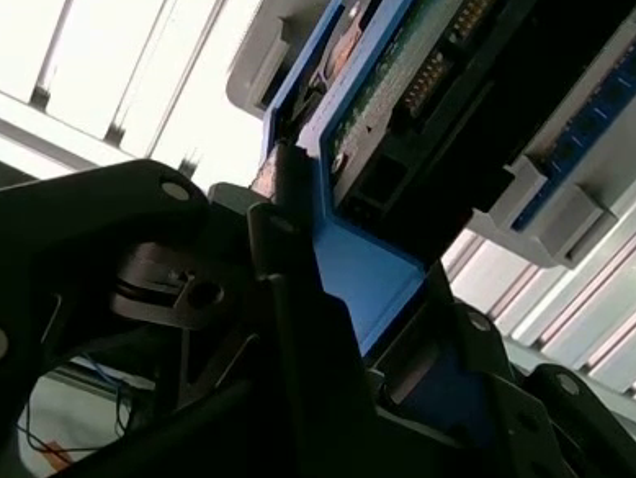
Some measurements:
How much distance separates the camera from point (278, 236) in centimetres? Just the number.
11.2
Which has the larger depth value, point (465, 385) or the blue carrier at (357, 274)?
blue carrier at (357, 274)
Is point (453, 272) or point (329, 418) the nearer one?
point (329, 418)
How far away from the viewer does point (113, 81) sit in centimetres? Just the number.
31.4
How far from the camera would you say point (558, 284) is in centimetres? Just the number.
38.0
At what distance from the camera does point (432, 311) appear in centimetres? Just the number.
12.9
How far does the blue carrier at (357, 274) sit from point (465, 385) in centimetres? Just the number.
3.7
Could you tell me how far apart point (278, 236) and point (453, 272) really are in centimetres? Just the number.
27.5
